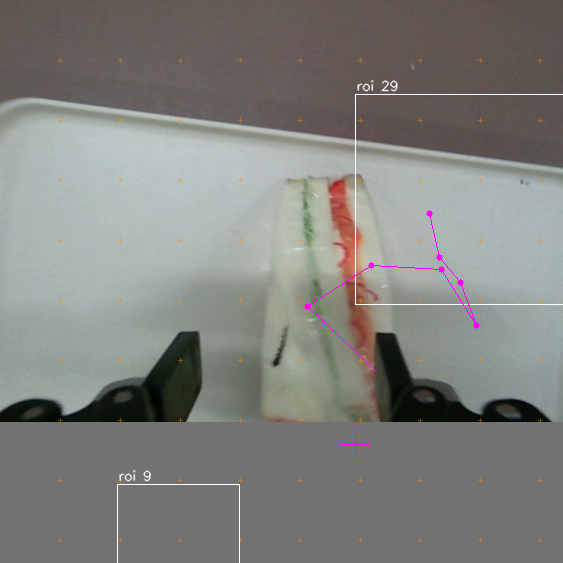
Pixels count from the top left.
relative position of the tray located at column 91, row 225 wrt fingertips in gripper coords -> Left by 11.9 centimetres, up by 2.6 centimetres, forward by 9.6 centimetres
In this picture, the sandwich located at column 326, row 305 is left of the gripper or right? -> Right
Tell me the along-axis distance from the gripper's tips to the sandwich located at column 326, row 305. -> 6.1 centimetres
